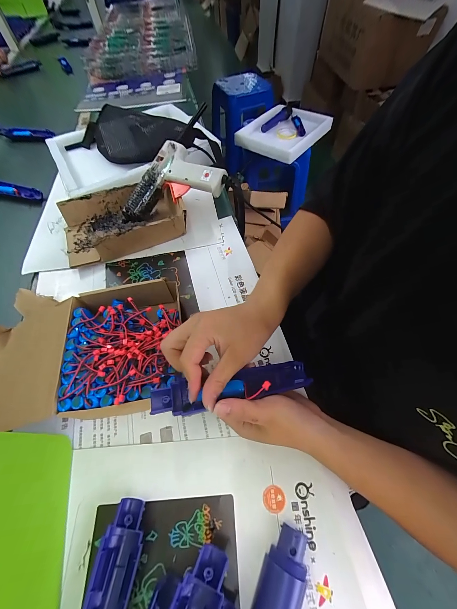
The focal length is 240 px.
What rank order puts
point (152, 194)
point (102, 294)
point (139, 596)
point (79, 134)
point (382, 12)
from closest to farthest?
point (139, 596) < point (102, 294) < point (152, 194) < point (79, 134) < point (382, 12)

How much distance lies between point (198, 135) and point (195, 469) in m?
0.62

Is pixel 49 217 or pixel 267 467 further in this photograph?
pixel 49 217

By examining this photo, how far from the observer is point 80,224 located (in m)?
0.48

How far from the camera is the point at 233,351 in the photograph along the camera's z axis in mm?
243

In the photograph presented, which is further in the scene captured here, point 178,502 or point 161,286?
point 161,286

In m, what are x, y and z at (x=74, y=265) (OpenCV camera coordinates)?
(-0.264, -0.068, 0.416)

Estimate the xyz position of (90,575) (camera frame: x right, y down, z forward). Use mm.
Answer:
(-129, 254, 227)

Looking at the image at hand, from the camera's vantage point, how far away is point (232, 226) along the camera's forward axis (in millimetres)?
465

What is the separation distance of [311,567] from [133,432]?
0.22 metres

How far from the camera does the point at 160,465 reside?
0.28 meters

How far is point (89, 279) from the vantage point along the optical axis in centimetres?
42.9

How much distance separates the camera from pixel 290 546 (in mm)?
228

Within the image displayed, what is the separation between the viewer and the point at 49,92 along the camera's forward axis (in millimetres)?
898

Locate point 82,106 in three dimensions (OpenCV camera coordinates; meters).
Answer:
(-0.456, -0.619, 0.757)

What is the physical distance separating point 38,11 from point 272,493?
94.84 inches

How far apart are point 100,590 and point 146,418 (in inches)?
5.76

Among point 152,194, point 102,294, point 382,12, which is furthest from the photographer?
point 382,12

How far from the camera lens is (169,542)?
241 millimetres

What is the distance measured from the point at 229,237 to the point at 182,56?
0.83m

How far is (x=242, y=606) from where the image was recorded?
0.21m

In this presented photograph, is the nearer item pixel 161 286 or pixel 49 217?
pixel 161 286

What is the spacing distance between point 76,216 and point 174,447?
45.5 cm
